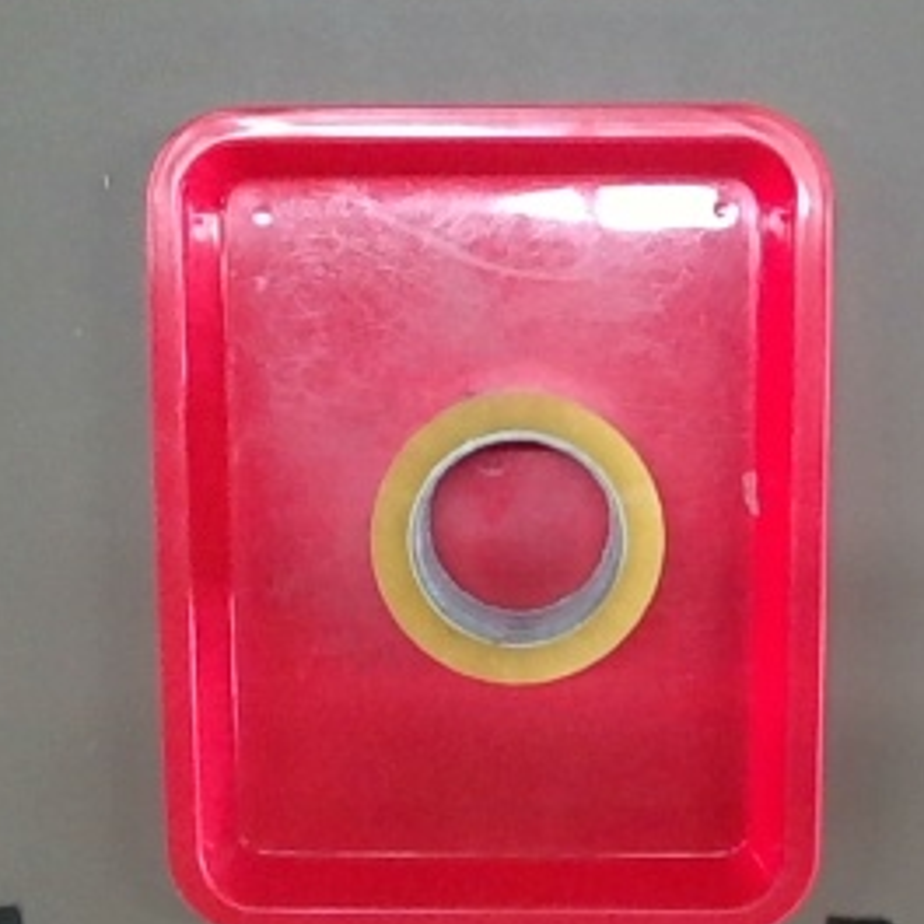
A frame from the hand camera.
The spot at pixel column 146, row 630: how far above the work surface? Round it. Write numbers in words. zero centimetres
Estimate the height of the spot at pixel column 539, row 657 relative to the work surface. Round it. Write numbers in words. five centimetres
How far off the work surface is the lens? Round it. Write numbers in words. fifty-six centimetres
